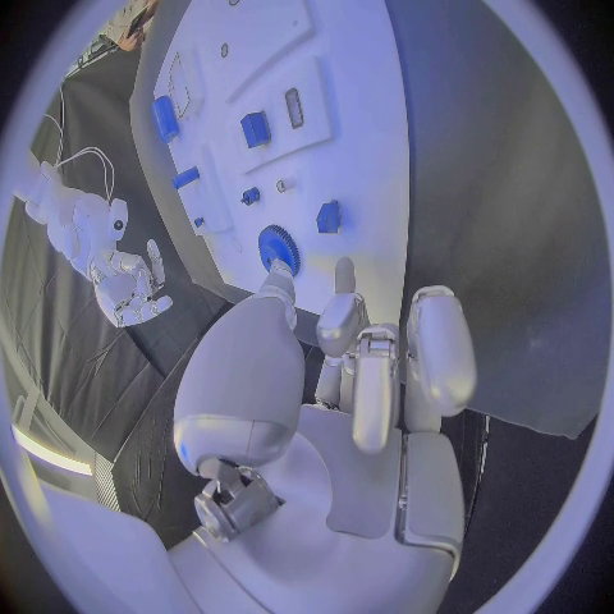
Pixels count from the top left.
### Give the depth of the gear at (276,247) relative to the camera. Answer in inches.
7.6 inches

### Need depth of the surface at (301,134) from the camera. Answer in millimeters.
109 millimeters

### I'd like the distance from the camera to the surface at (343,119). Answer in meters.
0.093 meters

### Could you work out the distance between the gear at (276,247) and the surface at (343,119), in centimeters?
12.8 centimeters

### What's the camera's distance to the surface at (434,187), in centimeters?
9.0 centimeters

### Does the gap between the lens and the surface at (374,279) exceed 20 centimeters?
No

